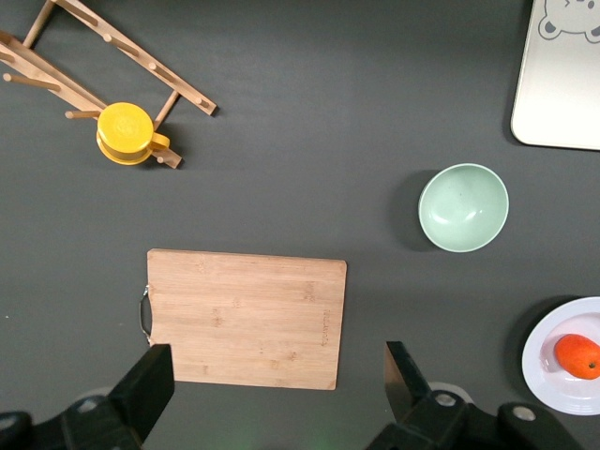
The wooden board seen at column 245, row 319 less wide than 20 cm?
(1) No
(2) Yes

(1) No

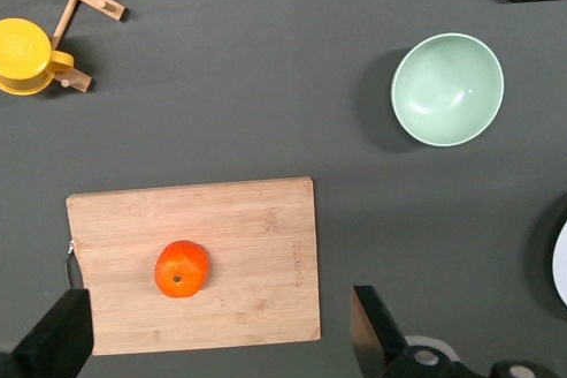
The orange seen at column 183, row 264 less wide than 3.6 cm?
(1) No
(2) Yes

(1) No

